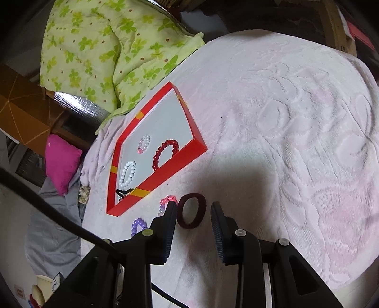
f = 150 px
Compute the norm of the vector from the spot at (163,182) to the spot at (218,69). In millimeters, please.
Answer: approx. 274 millimeters
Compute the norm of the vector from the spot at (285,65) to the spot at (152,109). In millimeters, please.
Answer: approx. 354 millimeters
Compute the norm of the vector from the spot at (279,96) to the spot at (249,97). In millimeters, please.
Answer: approx. 49 millimeters
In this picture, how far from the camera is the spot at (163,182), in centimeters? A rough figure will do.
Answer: approx. 23 centimeters
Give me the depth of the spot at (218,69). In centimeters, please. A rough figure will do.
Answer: approx. 28 centimeters
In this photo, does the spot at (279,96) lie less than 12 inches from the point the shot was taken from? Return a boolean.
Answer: true
